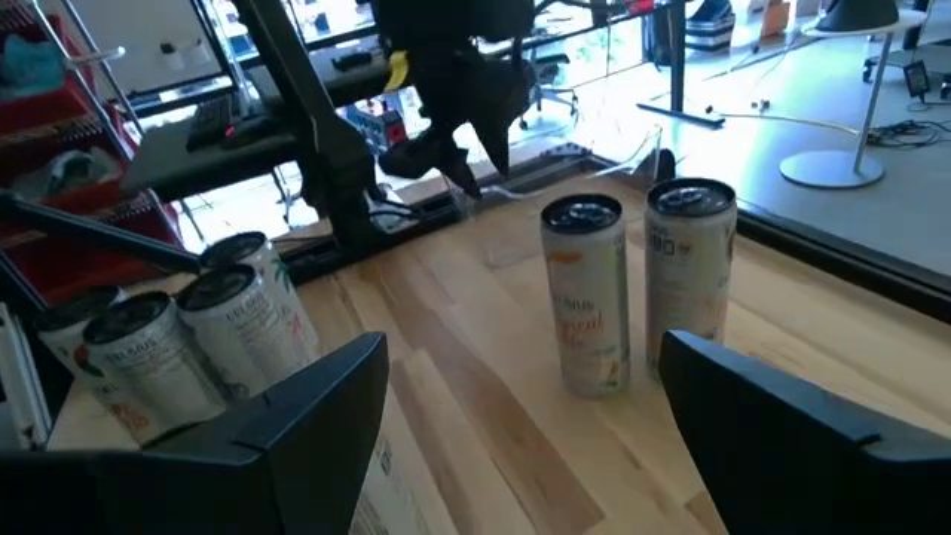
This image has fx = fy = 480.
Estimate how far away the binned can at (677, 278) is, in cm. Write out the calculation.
True size ≈ 5.3 cm
Edge pixels: (647, 278), (728, 278)
Size in pixels = 728 - 647 = 81 px
Distance = focal length × true size / size in pixels = 480 × 5.3 / 81 = 31.4 cm
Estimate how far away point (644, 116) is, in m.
3.307
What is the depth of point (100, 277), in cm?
195.5
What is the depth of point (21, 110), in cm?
169.7
